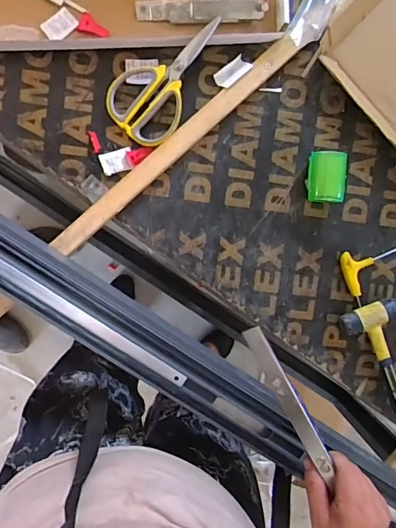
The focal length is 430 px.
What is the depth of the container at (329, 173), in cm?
55.3
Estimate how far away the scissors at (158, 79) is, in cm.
52.5
